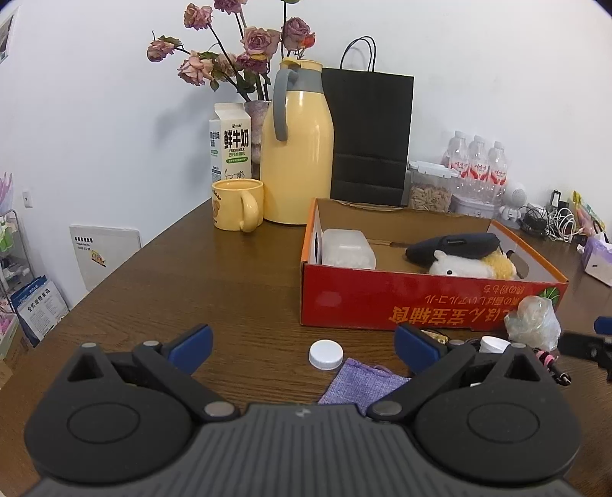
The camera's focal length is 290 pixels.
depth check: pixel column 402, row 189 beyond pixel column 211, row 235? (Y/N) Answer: Y
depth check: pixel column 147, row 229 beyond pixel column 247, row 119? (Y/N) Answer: Y
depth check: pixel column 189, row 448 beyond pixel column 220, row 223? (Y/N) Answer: N
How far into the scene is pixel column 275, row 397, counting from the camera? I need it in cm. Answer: Approximately 20.3cm
